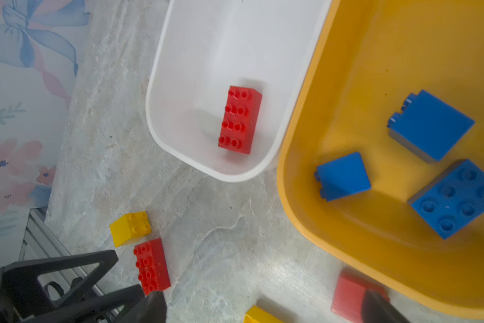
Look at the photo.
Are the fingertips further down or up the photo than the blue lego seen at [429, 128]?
Down

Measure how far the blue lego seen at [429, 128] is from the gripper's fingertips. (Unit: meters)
0.155 meters

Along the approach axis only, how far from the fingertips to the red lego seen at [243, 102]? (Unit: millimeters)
186 millimeters

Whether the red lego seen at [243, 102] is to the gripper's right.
No

